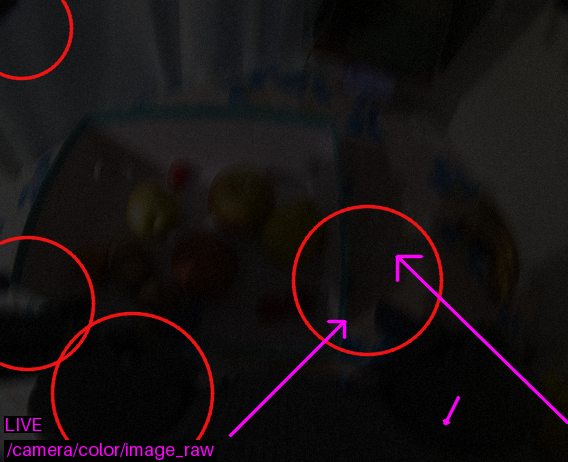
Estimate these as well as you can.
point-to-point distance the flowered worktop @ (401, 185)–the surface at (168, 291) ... 321 millimetres
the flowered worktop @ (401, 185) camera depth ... 347 millimetres
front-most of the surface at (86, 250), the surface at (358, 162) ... the surface at (86, 250)
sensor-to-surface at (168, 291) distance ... 204 millimetres
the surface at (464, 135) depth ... 383 millimetres
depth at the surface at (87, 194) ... 259 millimetres
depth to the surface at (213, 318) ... 251 millimetres
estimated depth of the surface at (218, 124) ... 249 millimetres
